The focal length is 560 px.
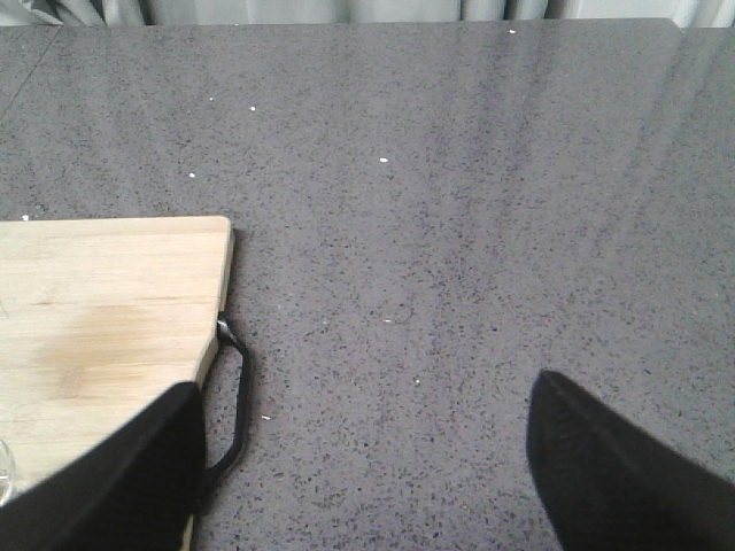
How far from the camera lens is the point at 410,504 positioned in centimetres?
27.9

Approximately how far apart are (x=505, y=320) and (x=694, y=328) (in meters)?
0.116

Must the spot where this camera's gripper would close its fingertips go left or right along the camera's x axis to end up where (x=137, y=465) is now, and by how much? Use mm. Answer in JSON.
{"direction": "left", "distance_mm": 36}

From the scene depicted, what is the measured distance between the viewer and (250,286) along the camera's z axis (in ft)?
1.217

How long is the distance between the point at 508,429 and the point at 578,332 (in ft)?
0.275

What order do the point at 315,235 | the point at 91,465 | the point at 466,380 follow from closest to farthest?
the point at 91,465
the point at 466,380
the point at 315,235

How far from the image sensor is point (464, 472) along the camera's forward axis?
0.952 ft

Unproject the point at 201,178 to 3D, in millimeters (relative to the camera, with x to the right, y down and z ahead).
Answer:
(-134, -67, 444)

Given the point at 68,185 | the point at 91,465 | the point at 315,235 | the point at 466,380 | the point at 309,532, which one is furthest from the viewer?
the point at 68,185

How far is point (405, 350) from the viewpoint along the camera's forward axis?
1.112 ft

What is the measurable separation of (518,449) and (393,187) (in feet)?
0.722

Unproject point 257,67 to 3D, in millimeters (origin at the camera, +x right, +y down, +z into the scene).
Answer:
(-113, -194, 559)

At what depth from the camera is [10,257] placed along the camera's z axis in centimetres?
36.1

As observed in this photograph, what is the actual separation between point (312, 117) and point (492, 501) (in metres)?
0.351

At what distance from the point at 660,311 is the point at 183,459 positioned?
33.8 cm

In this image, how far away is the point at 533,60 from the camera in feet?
1.883

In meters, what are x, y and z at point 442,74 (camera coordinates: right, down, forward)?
(0.070, -0.186, 0.555)

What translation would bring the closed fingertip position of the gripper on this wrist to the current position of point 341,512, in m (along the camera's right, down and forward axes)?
(-0.015, 0.090, 0.159)

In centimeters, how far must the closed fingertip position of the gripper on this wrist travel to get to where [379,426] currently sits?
19.8

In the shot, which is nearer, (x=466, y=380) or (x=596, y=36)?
(x=466, y=380)

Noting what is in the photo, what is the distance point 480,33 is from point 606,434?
0.595 metres

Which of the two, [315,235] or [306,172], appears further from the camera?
[306,172]

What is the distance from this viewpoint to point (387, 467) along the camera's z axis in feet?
0.956

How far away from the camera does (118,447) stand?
8.6 centimetres

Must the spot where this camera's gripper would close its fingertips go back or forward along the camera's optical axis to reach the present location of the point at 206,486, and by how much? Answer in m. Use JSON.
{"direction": "forward", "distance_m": 0.157}

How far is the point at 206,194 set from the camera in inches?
17.00

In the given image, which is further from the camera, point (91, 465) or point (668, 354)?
point (668, 354)
